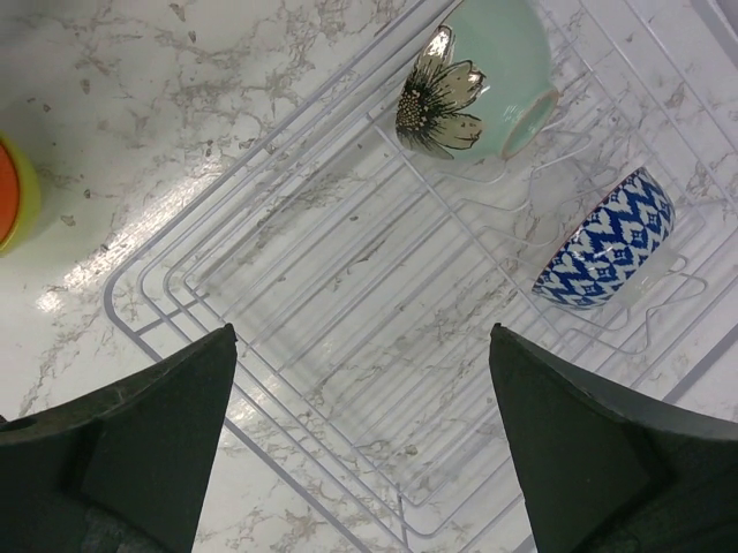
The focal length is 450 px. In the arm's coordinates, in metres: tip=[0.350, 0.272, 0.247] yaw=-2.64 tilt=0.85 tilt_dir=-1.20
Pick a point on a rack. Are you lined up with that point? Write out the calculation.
Rack: at (362, 262)
Going straight down, the gripper lands at: (325, 295)
Error right in the picture ~ 0.032 m
Error up in the picture ~ 0.028 m
Picture right, in the arm's axes = (cos(yaw), sin(yaw)) = (cos(-2.64), sin(-2.64)) = (-0.877, -0.481)
Picture up, in the arm's axes = (-sin(yaw), cos(yaw)) = (0.481, -0.877)
Move = error right * picture right + error up * picture up = 0.032 * (-0.877, -0.481) + 0.028 * (0.481, -0.877) = (-0.015, -0.040) m
Goal = tip + move = (0.350, 0.272) + (-0.015, -0.040) = (0.335, 0.232) m
Distance to move = sqrt((-0.015)**2 + (-0.040)**2) = 0.043 m
Lined up (within 0.02 m)? 0.043 >= 0.02, so no
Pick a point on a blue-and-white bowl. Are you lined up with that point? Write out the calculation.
Blue-and-white bowl: at (631, 224)
Going straight down, the gripper lands at: (325, 295)
Error right in the picture ~ 0.183 m
Error up in the picture ~ 0.049 m
Picture right, in the arm's axes = (cos(yaw), sin(yaw)) = (cos(-2.64), sin(-2.64)) = (-0.877, -0.481)
Picture up, in the arm's axes = (-sin(yaw), cos(yaw)) = (0.481, -0.877)
Move = error right * picture right + error up * picture up = 0.183 * (-0.877, -0.481) + 0.049 * (0.481, -0.877) = (-0.137, -0.131) m
Goal = tip + move = (0.350, 0.272) + (-0.137, -0.131) = (0.213, 0.141) m
Distance to move = sqrt((-0.137)**2 + (-0.131)**2) = 0.190 m
Lined up (within 0.02 m)? 0.190 >= 0.02, so no
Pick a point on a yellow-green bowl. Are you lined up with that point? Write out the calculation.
Yellow-green bowl: at (29, 202)
Going straight down, the gripper lands at: (325, 295)
Error right in the picture ~ -0.199 m
Error up in the picture ~ 0.070 m
Picture right, in the arm's axes = (cos(yaw), sin(yaw)) = (cos(-2.64), sin(-2.64)) = (-0.877, -0.481)
Picture up, in the arm's axes = (-sin(yaw), cos(yaw)) = (0.481, -0.877)
Move = error right * picture right + error up * picture up = -0.199 * (-0.877, -0.481) + 0.070 * (0.481, -0.877) = (0.208, 0.034) m
Goal = tip + move = (0.350, 0.272) + (0.208, 0.034) = (0.558, 0.306) m
Distance to move = sqrt(0.208**2 + 0.034**2) = 0.211 m
Lined up (within 0.02 m)? 0.211 >= 0.02, so no
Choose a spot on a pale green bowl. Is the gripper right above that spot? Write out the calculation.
Pale green bowl: at (477, 98)
Going straight down, the gripper lands at: (325, 295)
Error right in the picture ~ 0.084 m
Error up in the picture ~ 0.122 m
Picture right, in the arm's axes = (cos(yaw), sin(yaw)) = (cos(-2.64), sin(-2.64)) = (-0.877, -0.481)
Picture up, in the arm's axes = (-sin(yaw), cos(yaw)) = (0.481, -0.877)
Move = error right * picture right + error up * picture up = 0.084 * (-0.877, -0.481) + 0.122 * (0.481, -0.877) = (-0.015, -0.147) m
Goal = tip + move = (0.350, 0.272) + (-0.015, -0.147) = (0.335, 0.125) m
Distance to move = sqrt((-0.015)**2 + (-0.147)**2) = 0.148 m
Lined up (within 0.02 m)? 0.148 >= 0.02, so no
